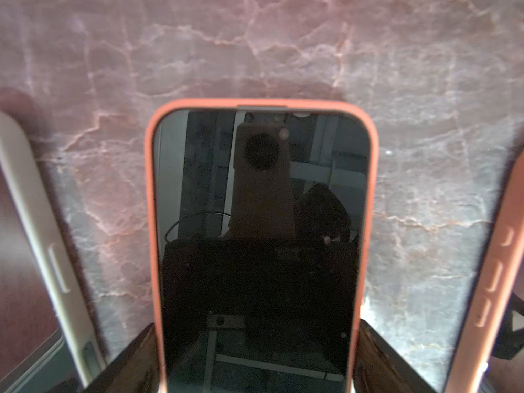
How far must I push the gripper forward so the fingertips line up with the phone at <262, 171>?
0.4 inches

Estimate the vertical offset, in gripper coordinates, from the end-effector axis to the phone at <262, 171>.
2.4 inches up

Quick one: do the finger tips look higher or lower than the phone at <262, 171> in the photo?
lower

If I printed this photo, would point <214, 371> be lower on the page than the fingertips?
yes

